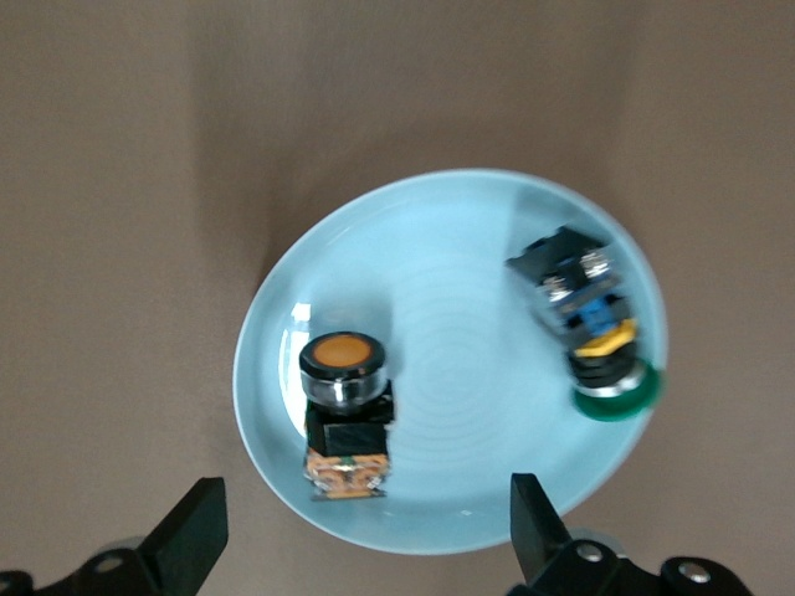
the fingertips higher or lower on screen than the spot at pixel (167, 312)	lower
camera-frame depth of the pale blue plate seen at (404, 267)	20 centimetres
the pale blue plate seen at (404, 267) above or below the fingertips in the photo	above
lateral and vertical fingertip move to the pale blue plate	right: 1 centimetre, up: 7 centimetres
